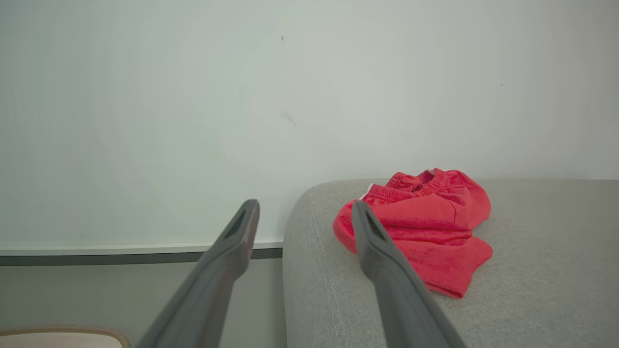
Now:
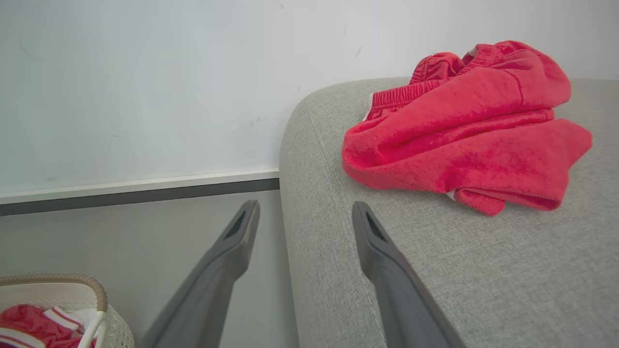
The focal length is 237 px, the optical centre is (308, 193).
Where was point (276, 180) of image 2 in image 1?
[279, 249]
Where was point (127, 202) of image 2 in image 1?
[147, 261]
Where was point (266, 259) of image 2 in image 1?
[266, 324]
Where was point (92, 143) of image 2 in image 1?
[131, 211]
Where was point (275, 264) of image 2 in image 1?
[274, 329]
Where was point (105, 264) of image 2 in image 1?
[121, 319]
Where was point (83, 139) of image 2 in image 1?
[125, 208]
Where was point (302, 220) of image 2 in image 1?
[300, 292]
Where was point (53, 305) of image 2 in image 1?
out of view
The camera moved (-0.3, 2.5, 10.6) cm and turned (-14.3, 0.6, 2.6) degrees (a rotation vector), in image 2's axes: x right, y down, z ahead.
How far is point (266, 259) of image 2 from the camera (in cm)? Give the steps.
Same point in image 1: (266, 324)
Lens distortion: small
Without the rotation = (266, 324) rotated by (14.3, -0.6, -2.6) degrees = (272, 257)
Shift in x = 272 − 266 = 6 px, too small to triangulate
Depth ≈ 51.5 cm
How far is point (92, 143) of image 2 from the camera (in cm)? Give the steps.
Same point in image 1: (131, 211)
Lens distortion: too large to triangulate
Depth ≈ 49.4 cm
